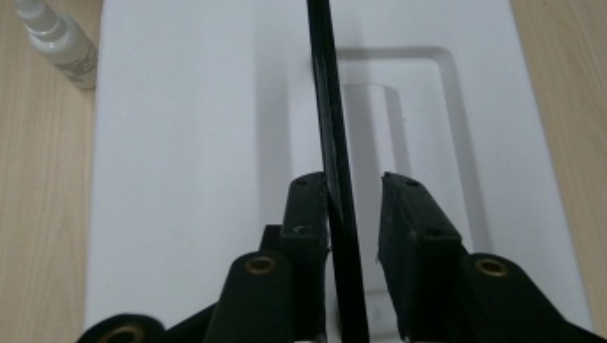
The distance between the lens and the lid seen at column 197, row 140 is 15 centimetres.
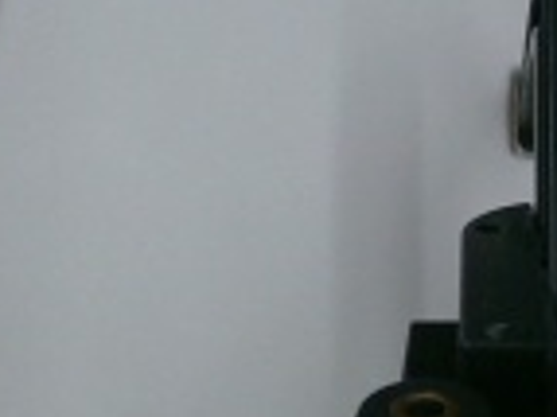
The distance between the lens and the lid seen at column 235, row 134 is 12 centimetres.
